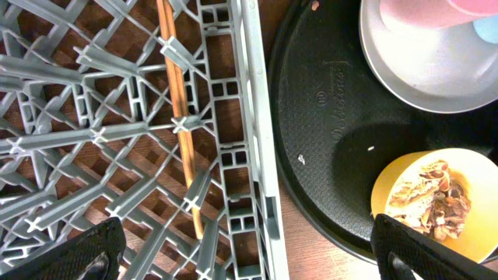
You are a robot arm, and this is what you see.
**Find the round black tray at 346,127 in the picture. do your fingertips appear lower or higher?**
lower

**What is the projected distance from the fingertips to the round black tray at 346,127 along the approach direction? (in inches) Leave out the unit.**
6.8

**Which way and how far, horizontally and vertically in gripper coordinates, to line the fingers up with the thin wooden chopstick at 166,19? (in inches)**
left by 2.8, up by 2.8

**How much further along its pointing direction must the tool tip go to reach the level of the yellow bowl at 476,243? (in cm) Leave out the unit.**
11.7

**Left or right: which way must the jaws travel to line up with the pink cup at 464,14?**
right

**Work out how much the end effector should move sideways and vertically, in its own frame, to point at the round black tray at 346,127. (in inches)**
right by 4.0, down by 1.3

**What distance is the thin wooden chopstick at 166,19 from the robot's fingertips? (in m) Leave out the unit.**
0.199

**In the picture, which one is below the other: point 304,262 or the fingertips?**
point 304,262

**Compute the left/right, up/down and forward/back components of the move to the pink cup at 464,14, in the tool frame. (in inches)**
right by 5.9, up by 2.9, forward by 5.0

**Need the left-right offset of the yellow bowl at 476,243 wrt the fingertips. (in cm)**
right by 23.8

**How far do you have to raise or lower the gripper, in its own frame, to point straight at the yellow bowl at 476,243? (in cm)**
down by 14.0

